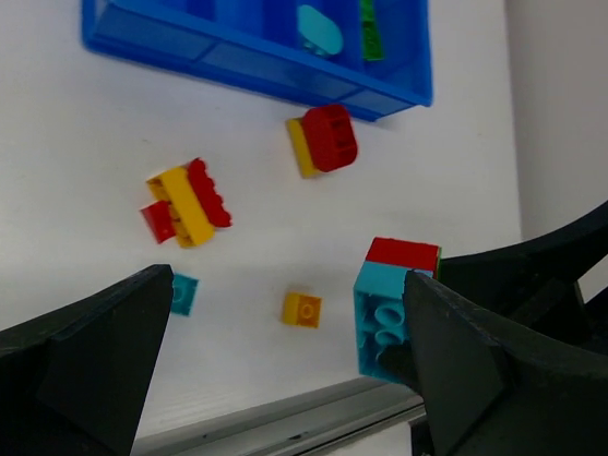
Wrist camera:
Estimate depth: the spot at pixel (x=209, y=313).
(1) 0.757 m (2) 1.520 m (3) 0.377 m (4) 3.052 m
3
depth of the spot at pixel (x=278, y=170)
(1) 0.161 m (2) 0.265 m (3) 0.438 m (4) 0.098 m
3
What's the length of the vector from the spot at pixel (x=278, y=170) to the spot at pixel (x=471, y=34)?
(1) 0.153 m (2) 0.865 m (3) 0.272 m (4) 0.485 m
4
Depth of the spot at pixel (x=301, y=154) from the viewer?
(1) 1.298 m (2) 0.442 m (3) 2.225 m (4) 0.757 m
2
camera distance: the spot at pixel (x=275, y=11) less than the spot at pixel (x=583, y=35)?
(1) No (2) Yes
2
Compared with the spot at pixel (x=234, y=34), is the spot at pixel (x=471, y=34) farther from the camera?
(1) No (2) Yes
2
